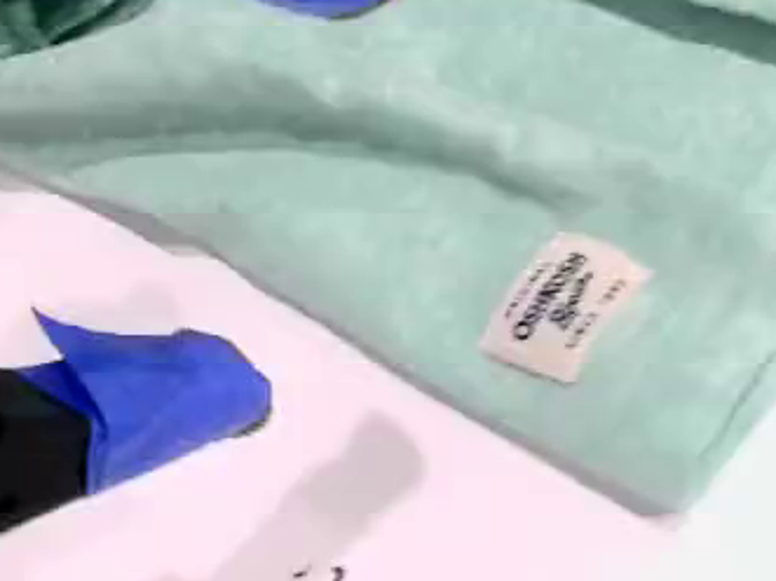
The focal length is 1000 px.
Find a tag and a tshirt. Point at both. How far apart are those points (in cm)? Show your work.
Tag: pixel (561, 308), depth ≈ 17.7 cm
Tshirt: pixel (493, 132), depth ≈ 18.7 cm
Difference across the image ≈ 3.8 cm
Depth difference = 18.7 - 17.7 = 1.0 cm
Total distance = sqrt(difference across the image^2 + depth difference^2) = sqrt(3.8^2 + 1.0^2) = 3.9 cm
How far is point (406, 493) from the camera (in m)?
0.178
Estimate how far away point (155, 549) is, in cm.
18.7
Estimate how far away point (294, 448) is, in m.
0.185
